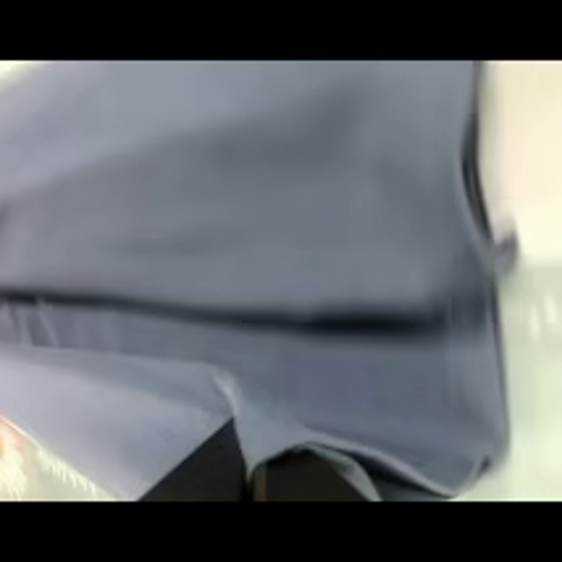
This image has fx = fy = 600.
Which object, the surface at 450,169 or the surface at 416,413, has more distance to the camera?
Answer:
The surface at 416,413.
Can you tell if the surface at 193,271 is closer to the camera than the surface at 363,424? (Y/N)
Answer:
N.
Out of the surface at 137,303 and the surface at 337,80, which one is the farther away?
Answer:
The surface at 137,303.
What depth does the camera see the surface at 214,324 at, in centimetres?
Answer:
31.1 cm.
